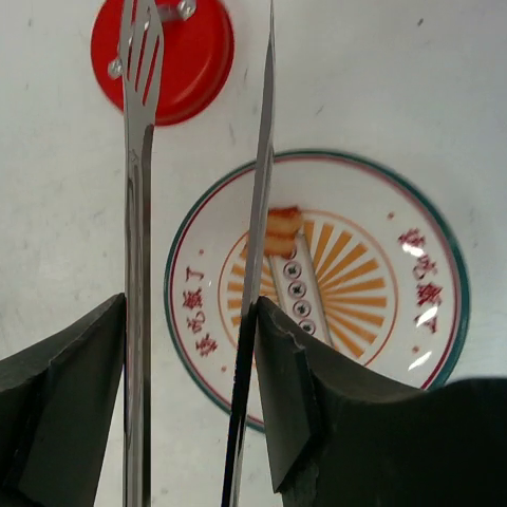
> Suppose a robot must pull the plate seen at <378, 256>, not push it, so it ends up further off-centre in the image. Which side of the plate seen at <378, 256> should the gripper hold, left or right?
right
> A crop window starts centred on the image; to bring it closer to the plate seen at <378, 256>, should it slide right or left?
right
